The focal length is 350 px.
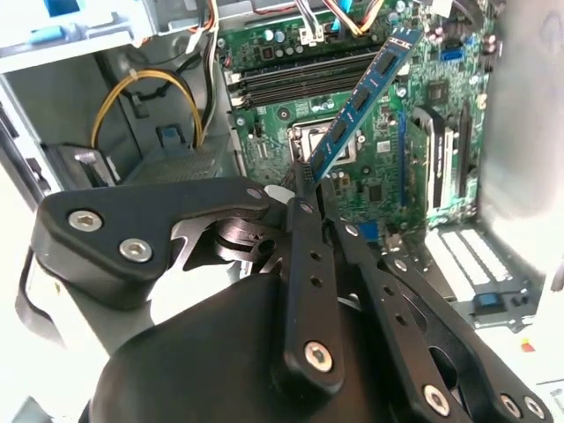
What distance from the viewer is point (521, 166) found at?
0.303 meters

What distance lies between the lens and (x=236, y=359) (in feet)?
0.216

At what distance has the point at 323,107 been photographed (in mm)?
331

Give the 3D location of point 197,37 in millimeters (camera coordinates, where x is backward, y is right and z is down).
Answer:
(-249, -60, -123)

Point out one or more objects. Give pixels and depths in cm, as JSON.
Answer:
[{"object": "green motherboard", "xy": [389, 168], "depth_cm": 37.1}, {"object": "ram", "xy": [361, 92], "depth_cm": 15.3}]

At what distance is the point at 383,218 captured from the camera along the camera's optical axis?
15.86 inches

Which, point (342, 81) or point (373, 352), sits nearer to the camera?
point (373, 352)

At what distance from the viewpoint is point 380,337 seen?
0.080 m

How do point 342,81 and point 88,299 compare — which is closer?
point 88,299

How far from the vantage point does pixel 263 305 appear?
0.081m

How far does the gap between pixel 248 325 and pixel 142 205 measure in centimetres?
4.0

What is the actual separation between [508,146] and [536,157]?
0.120 feet

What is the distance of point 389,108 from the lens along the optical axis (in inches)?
13.30

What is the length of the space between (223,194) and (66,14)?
0.438 ft

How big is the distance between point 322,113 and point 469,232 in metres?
0.215

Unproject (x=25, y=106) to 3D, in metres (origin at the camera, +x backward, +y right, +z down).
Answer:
(-0.199, -0.147, -0.059)

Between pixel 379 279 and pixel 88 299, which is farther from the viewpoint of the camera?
pixel 379 279

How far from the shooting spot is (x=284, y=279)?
86 mm
